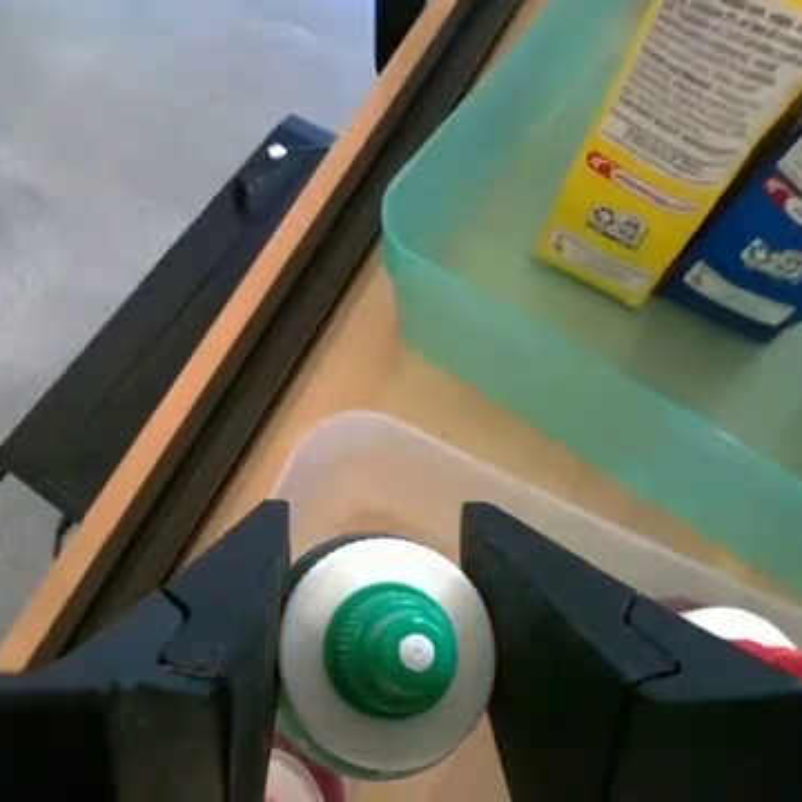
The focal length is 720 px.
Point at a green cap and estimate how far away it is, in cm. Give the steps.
Position in the image: (390, 638)
Opposite edges: (390, 584), (390, 718)
Span in the image = 718 - 584 = 134 px
Physical span ~ 1.5 cm
Distance = focal length * physical span / span in the image = 720 * 1.5 / 134 = 8.1 cm
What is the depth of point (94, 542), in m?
0.22
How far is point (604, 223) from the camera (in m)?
0.23
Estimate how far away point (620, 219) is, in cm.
22.2
